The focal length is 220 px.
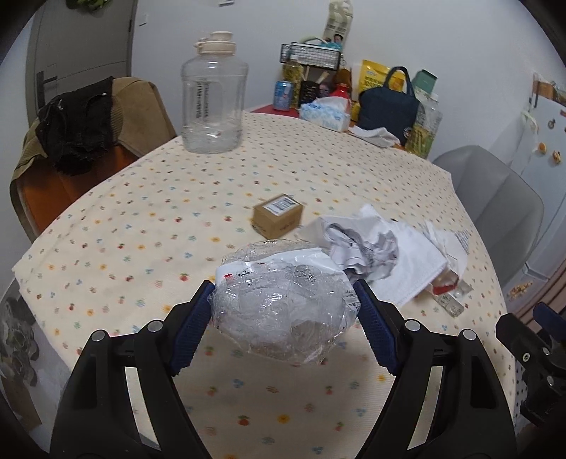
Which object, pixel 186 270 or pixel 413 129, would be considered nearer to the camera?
pixel 186 270

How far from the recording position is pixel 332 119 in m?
0.550

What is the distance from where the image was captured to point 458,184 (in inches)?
21.66

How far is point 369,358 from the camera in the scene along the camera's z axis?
5.43 inches

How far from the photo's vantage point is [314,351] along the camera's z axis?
0.301 feet

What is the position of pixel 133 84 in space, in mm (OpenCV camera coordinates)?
(-405, -386, 390)

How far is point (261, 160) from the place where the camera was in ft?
1.162

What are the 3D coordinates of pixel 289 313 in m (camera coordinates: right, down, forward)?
(0.003, 0.039, 0.091)

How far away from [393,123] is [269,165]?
0.545 meters

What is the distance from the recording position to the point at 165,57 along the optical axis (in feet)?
3.015

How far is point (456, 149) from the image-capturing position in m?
0.546

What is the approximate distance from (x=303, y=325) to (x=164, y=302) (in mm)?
123

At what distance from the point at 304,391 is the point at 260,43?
122.7 centimetres

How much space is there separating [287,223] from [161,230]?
13.5cm

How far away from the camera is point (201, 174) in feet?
0.990

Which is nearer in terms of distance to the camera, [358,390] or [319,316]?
[319,316]

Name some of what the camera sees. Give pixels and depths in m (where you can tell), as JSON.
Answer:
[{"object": "big clear water jug", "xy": [212, 102]}, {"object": "white face mask", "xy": [414, 268], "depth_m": 0.165}, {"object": "crumpled printed paper", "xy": [364, 251], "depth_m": 0.156}, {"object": "flowered tablecloth", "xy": [142, 247], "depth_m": 0.185}, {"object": "tissue box", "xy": [325, 113], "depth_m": 0.551}, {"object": "small brown box", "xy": [279, 215], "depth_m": 0.211}]

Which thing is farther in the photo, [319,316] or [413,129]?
[413,129]
